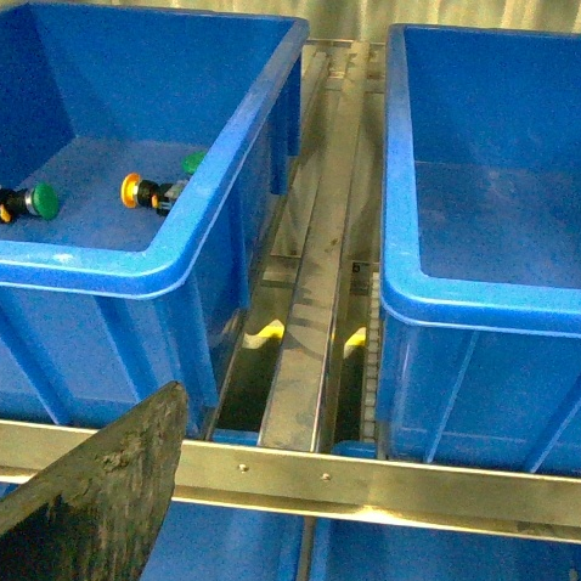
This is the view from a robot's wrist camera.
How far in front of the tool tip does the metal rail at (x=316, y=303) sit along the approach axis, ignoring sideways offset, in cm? Roughly 26.8cm.
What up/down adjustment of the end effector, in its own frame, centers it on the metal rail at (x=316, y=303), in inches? Move 5.3in down.
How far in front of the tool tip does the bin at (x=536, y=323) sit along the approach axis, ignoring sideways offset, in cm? Roughly 9.5cm.
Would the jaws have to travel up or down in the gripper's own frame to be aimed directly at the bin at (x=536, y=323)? It's down in the gripper's frame.
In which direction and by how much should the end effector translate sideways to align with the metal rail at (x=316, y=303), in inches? Close to 1.1in to the left.
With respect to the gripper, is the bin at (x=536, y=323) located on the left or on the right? Right for the bin at (x=536, y=323).
